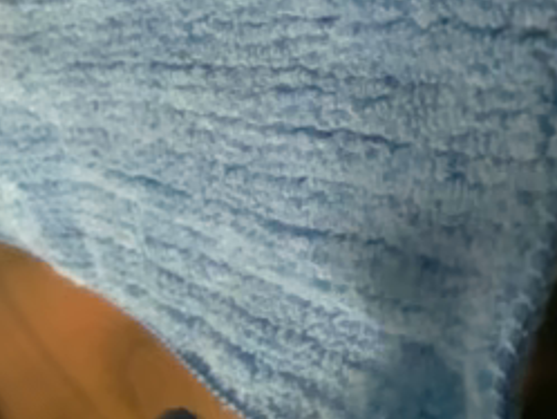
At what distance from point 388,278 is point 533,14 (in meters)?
0.039

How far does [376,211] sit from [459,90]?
2.1 centimetres

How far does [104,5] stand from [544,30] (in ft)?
0.275

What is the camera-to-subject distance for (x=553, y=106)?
0.214 feet

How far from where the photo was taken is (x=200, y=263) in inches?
5.09

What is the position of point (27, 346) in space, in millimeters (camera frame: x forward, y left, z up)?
(289, 96, -52)

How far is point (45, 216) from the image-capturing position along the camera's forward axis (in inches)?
7.27

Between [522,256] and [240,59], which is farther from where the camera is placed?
[240,59]

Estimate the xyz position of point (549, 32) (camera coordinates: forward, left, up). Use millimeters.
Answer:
(63, -24, 16)

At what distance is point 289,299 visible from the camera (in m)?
0.111

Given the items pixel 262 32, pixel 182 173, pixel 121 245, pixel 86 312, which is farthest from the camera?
pixel 86 312

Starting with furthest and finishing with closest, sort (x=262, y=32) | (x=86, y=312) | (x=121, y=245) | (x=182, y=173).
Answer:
1. (x=86, y=312)
2. (x=121, y=245)
3. (x=182, y=173)
4. (x=262, y=32)

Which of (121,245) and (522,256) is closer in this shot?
(522,256)

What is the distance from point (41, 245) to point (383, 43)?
0.463 ft

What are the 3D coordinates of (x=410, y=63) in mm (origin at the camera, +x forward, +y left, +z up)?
(78, -14, 16)

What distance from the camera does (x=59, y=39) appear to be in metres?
0.143

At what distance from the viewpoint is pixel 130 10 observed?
119 millimetres

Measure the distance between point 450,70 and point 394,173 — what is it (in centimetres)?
1.5

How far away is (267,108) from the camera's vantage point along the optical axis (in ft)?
0.327

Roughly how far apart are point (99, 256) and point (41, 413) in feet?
0.590

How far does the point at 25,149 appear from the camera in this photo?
0.177 meters

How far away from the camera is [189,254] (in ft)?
0.431
